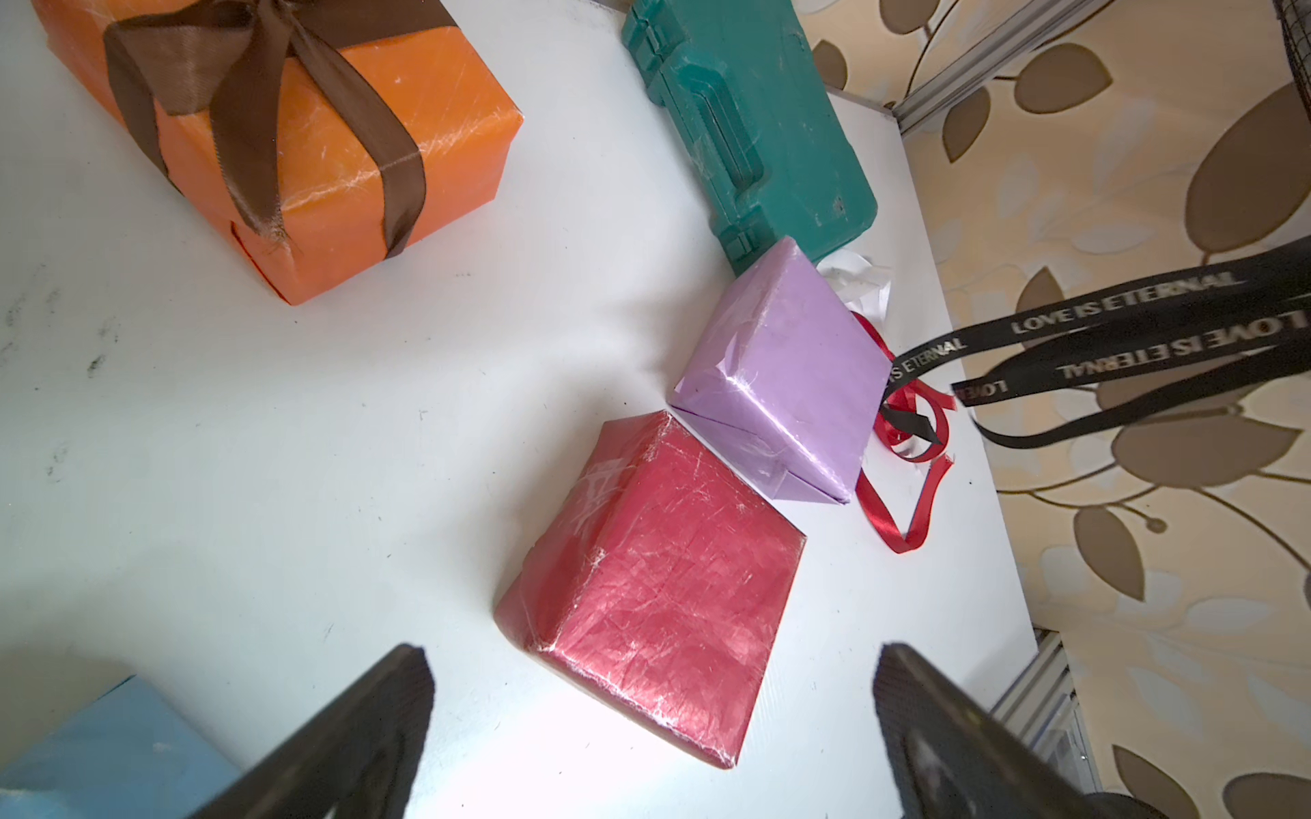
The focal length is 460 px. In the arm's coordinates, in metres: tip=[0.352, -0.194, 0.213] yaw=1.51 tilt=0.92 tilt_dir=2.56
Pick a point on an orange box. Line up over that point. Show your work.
Orange box: pixel (319, 142)
Where the gripper would land: (459, 598)
Error right in the image ~ -0.089 m
Error up in the image ~ 0.171 m
Image right, in the arm's axes = (cos(yaw), sin(yaw)) = (cos(1.51), sin(1.51)) = (0.061, 0.998)
Image up, in the arm's axes = (-sin(yaw), cos(yaw)) = (-0.998, 0.061)
Move = error right * image right + error up * image up = -0.089 * (0.061, 0.998) + 0.171 * (-0.998, 0.061) = (-0.176, -0.078) m
New position = tip + move = (0.352, -0.194) + (-0.176, -0.078) = (0.176, -0.272) m
Length of the move = sqrt((-0.176)**2 + (-0.078)**2) = 0.193 m
Lined up before moving (within 0.02 m)? 0.193 >= 0.02, so no
